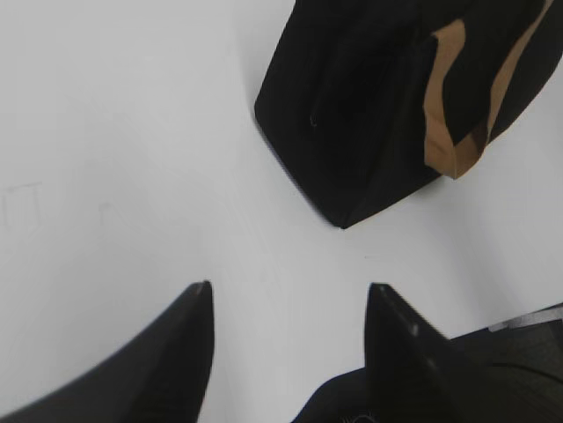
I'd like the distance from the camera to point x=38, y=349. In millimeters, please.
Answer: around 353 millimeters
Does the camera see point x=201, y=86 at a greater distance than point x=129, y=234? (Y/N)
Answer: Y
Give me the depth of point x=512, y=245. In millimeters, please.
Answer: around 437 millimeters
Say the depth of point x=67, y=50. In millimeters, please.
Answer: around 501 millimeters
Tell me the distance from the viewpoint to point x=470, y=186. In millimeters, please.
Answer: around 465 millimeters
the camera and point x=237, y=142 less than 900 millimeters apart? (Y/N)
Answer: Y
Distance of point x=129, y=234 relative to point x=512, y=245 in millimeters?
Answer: around 375 millimeters
